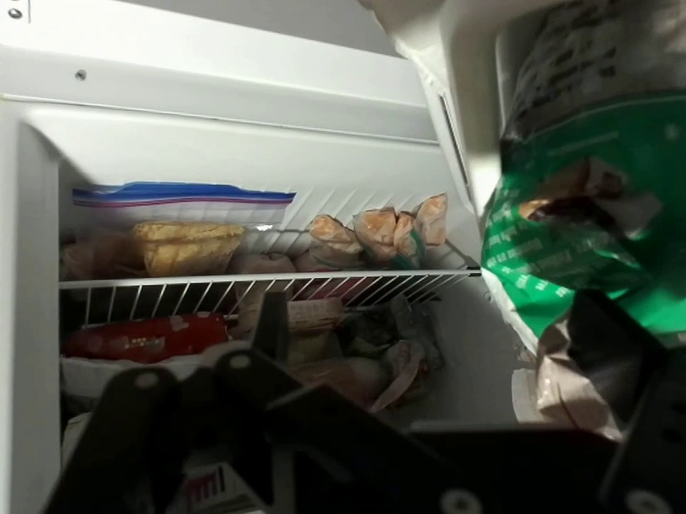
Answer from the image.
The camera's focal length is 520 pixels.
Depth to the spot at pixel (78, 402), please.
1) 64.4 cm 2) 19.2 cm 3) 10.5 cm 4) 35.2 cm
1)
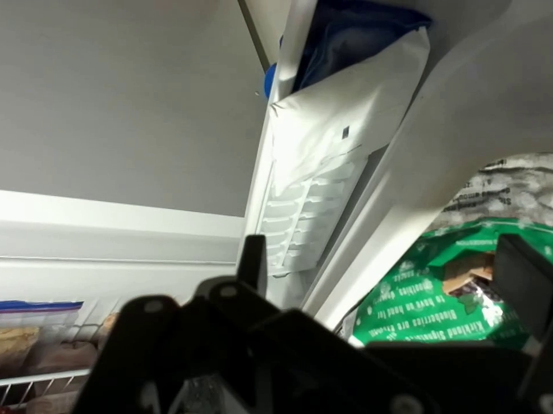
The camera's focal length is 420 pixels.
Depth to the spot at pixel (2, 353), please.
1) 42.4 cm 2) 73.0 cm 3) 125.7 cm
2)
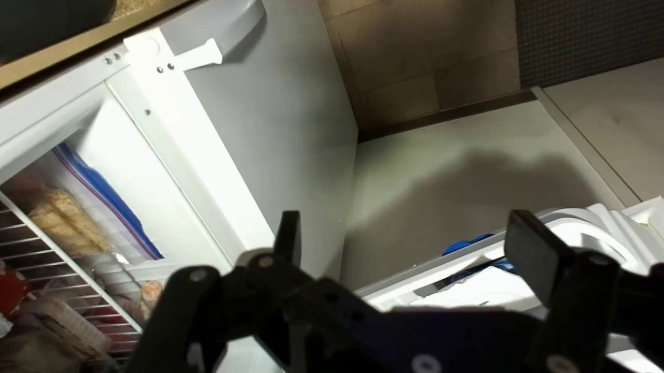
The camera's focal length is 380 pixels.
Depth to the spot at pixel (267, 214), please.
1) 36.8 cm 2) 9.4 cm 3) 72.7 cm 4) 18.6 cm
3)
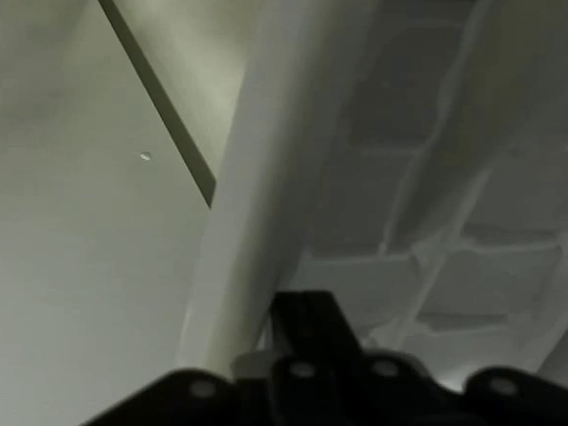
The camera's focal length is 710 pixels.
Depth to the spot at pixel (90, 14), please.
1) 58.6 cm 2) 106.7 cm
2)
